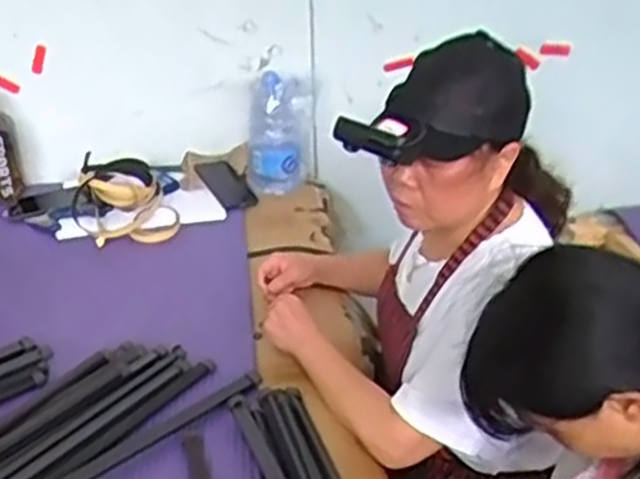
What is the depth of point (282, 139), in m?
1.721
